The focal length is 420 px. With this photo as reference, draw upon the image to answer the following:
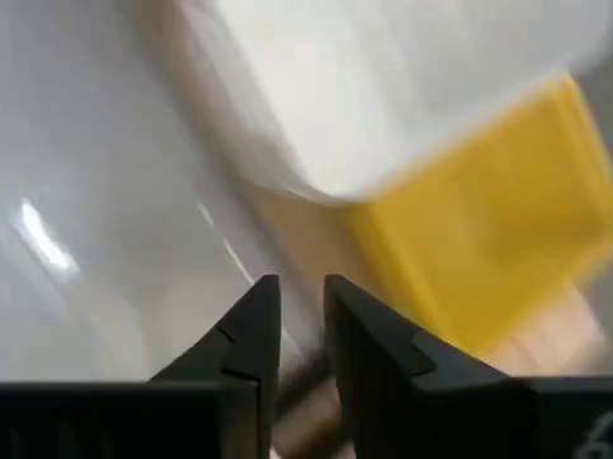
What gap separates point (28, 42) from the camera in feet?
0.824

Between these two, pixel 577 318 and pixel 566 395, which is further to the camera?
pixel 577 318

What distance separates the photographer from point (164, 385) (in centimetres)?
3.4

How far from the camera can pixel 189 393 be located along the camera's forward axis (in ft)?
0.111

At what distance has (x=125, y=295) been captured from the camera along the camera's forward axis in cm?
27.6

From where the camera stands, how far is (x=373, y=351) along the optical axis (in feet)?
0.237

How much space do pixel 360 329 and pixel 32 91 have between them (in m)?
0.277

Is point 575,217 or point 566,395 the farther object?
point 575,217

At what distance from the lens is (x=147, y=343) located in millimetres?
281

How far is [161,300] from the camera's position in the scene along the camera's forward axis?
284 mm

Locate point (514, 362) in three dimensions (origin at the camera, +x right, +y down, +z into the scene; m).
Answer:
(0.174, 0.113, 0.362)

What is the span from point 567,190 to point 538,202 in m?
0.024

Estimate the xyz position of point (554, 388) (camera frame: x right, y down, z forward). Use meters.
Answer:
(0.021, 0.014, 0.037)

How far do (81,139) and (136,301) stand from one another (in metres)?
0.115

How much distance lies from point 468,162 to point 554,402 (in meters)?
0.354

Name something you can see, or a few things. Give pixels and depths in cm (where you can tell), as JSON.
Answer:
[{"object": "white basket", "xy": [402, 89]}, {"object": "yellow basket", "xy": [498, 249], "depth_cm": 36.8}]

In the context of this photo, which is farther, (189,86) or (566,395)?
(189,86)

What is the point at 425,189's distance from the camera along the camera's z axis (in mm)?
350
